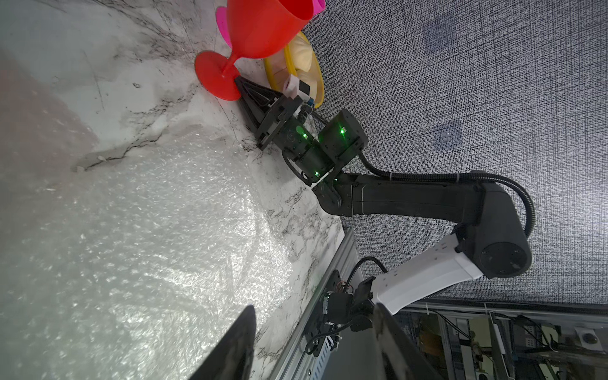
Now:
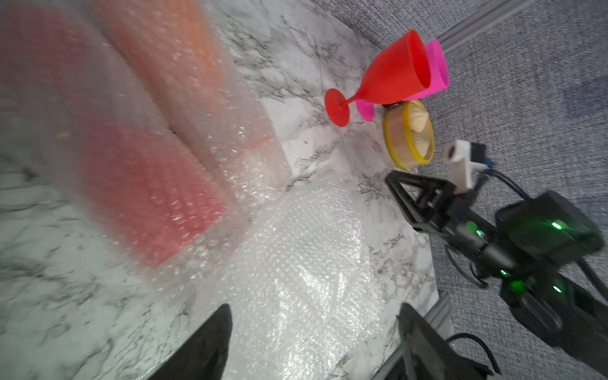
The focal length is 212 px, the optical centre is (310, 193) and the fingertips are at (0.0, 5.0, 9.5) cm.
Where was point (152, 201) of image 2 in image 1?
out of view
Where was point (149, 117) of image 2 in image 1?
out of view
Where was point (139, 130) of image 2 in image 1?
out of view
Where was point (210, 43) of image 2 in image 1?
out of view
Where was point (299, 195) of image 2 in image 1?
[135, 171]
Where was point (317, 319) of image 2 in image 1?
[208, 319]
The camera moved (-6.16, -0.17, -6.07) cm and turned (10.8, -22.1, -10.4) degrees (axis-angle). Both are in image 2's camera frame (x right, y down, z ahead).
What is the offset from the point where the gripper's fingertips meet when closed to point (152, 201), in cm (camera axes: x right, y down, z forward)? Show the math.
In image 1: out of view, so can't triangulate
Estimated depth ≈ 15.4 cm
Right of the camera = (x − centre x) × depth ÷ focal length = (152 − 310) × 15.4 ÷ 212 = -11.5 cm
Down from the camera = (y − centre y) × depth ÷ focal length = (201 − 193) × 15.4 ÷ 212 = 0.6 cm
From the fingertips = (right, down, depth) − fingertips = (-11.5, 0.6, 15.4) − (0.0, 5.0, 9.5) = (-11.5, -4.4, 5.9) cm
Would the fingertips close on that exact spot? no
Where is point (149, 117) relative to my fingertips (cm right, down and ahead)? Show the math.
In image 1: out of view, so can't triangulate
Estimated depth ≈ 15.9 cm
Right of the camera ≈ -12.1 cm
Down from the camera ≈ -5.4 cm
From the fingertips = (right, down, depth) − fingertips = (-12.1, -5.4, 15.9) − (0.0, 5.0, 9.5) = (-12.1, -10.4, 6.4) cm
Would the fingertips close on that exact spot? no
